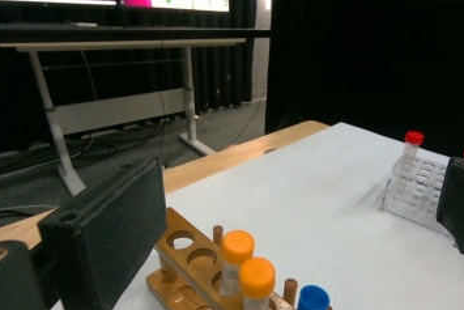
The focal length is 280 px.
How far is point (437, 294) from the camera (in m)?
0.30
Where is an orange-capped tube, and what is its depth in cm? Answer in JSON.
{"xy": [238, 242], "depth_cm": 18.2}
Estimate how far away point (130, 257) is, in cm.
7.0
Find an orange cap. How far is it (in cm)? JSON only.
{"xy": [258, 268], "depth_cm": 16.3}
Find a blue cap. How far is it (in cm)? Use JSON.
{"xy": [311, 294], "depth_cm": 15.5}
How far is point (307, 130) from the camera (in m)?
0.76
